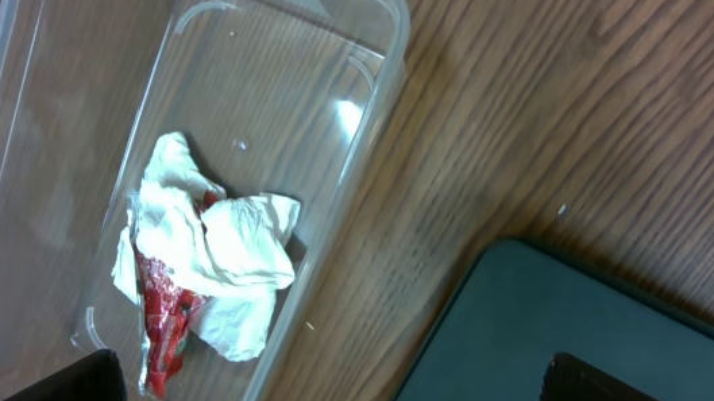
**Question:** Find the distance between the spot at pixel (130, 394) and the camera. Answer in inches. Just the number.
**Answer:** 12.8

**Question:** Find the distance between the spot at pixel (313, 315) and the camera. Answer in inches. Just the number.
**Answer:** 11.2

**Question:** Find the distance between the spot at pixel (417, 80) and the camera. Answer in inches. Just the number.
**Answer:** 10.1

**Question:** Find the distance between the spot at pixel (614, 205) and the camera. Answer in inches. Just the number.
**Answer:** 9.5

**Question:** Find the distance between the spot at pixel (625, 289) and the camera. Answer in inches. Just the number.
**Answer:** 9.4

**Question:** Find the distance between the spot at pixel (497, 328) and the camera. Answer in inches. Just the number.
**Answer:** 10.1

